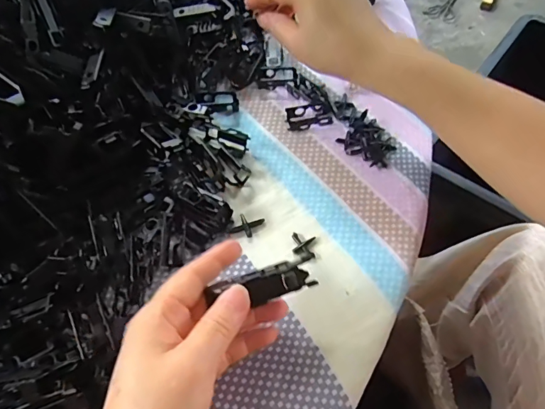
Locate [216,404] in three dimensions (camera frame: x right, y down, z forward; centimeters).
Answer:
(-3.4, 11.9, 25.9)

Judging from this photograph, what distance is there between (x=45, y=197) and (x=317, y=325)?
0.210 m

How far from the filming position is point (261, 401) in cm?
25.9

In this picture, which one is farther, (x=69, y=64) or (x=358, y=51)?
(x=69, y=64)

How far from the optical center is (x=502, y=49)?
27.48 inches

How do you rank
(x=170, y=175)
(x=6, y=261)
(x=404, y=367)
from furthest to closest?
(x=404, y=367) → (x=170, y=175) → (x=6, y=261)

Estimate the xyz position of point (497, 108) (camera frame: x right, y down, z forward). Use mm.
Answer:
(150, -64, 283)

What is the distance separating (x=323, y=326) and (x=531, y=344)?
8.07 inches

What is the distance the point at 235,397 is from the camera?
10.27 inches

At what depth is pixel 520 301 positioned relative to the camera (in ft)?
1.201

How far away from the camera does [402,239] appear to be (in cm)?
31.4

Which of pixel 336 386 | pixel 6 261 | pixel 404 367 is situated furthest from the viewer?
pixel 404 367

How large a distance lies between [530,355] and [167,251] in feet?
1.031

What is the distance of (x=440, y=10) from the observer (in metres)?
1.851

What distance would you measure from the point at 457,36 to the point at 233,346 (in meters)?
1.861

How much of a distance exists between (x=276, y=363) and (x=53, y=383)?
0.413ft

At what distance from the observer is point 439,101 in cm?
29.9

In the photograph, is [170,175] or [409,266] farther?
[170,175]

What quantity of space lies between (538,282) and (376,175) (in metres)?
0.164

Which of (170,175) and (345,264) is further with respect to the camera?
(170,175)

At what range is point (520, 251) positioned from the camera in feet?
1.216

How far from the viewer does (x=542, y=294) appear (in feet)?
1.142

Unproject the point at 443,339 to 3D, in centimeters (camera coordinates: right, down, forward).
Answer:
(24.5, 19.2, 60.8)
